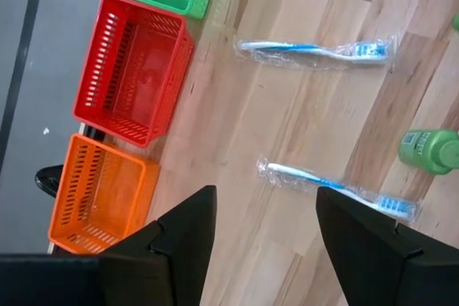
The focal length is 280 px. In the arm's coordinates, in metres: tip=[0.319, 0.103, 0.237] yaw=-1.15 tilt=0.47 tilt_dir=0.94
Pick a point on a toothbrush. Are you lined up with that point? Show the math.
Toothbrush: at (388, 205)
Spot straight below the gripper: (297, 181)
Error right in the picture ≈ 0.099 m
Error up in the picture ≈ -0.024 m
Picture right, in the arm's axes = (cos(yaw), sin(yaw)) = (cos(-1.15), sin(-1.15)) = (0.408, -0.913)
Picture up, in the arm's axes = (-sin(yaw), cos(yaw)) = (0.913, 0.408)
Move = error right · picture right + error up · picture up = 0.099 · (0.408, -0.913) + (-0.024) · (0.913, 0.408) = (0.018, -0.100) m
Goal = tip + move = (0.319, 0.103) + (0.018, -0.100) = (0.337, 0.003) m
Distance to move = √(0.018² + (-0.100)²) = 0.102 m
Lined up (within 0.02 m)? 0.102 ≥ 0.02, so no
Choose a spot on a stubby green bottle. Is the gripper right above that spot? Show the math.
Stubby green bottle: at (433, 150)
Spot straight below the gripper: (297, 181)
Error right in the picture ≈ 0.112 m
Error up in the picture ≈ 0.030 m
Picture right, in the arm's axes = (cos(yaw), sin(yaw)) = (cos(-1.15), sin(-1.15)) = (0.408, -0.913)
Picture up, in the arm's axes = (-sin(yaw), cos(yaw)) = (0.913, 0.408)
Move = error right · picture right + error up · picture up = 0.112 · (0.408, -0.913) + 0.030 · (0.913, 0.408) = (0.073, -0.090) m
Goal = tip + move = (0.319, 0.103) + (0.073, -0.090) = (0.392, 0.013) m
Distance to move = √(0.073² + (-0.090)²) = 0.116 m
Lined up (within 0.02 m)? 0.116 ≥ 0.02, so no
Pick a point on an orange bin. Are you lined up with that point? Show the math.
Orange bin: at (109, 178)
Spot straight below the gripper: (297, 181)
Error right in the picture ≈ -0.263 m
Error up in the picture ≈ 0.002 m
Picture right, in the arm's axes = (cos(yaw), sin(yaw)) = (cos(-1.15), sin(-1.15)) = (0.408, -0.913)
Picture up, in the arm's axes = (-sin(yaw), cos(yaw)) = (0.913, 0.408)
Move = error right · picture right + error up · picture up = -0.263 · (0.408, -0.913) + 0.002 · (0.913, 0.408) = (-0.105, 0.241) m
Goal = tip + move = (0.319, 0.103) + (-0.105, 0.241) = (0.214, 0.344) m
Distance to move = √((-0.105)² + 0.241²) = 0.263 m
Lined up (within 0.02 m)? 0.263 ≥ 0.02, so no
